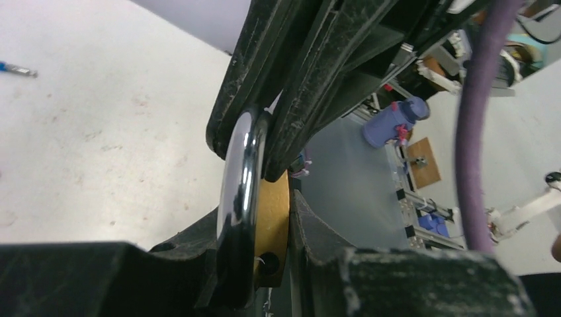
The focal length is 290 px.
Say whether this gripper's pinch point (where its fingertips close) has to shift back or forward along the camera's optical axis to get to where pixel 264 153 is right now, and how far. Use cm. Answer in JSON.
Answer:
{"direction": "back", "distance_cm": 6.7}

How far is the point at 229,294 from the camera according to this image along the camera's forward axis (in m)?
0.08

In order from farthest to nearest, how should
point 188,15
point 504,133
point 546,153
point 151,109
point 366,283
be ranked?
point 504,133 → point 546,153 → point 188,15 → point 151,109 → point 366,283

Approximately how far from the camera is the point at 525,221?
841 millimetres

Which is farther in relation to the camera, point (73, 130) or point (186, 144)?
point (186, 144)

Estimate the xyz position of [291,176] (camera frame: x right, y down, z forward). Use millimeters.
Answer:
(27, 30, 621)

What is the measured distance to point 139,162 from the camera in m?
0.46

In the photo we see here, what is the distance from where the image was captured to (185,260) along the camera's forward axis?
0.161 feet

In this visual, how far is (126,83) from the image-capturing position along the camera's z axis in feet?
1.69

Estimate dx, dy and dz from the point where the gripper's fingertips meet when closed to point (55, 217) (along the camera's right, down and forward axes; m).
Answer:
(-0.281, 0.055, 0.214)

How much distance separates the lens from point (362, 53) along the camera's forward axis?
100mm

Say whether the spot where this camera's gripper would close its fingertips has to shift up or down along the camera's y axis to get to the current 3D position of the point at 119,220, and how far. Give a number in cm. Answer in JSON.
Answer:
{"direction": "down", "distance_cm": 6.6}

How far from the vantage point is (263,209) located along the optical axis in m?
0.11

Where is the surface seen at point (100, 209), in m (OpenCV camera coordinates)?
(-0.249, 0.067, 0.396)

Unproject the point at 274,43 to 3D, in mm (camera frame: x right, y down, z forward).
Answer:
(-1, -34, 81)

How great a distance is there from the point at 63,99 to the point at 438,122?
278.5cm

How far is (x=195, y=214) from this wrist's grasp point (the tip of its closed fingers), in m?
0.36

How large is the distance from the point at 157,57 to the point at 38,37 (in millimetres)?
191

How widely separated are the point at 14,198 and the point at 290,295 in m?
0.42

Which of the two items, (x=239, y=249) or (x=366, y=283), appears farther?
(x=239, y=249)

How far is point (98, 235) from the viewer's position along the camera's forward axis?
380mm

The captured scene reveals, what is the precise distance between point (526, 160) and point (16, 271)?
2626mm

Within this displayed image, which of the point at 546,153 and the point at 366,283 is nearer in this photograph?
the point at 366,283

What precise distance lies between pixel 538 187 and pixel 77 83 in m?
2.52

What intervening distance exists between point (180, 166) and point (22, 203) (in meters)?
0.21

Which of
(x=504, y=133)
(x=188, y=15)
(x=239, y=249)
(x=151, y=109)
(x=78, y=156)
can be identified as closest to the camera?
(x=239, y=249)

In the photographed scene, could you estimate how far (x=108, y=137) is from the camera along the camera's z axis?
451mm
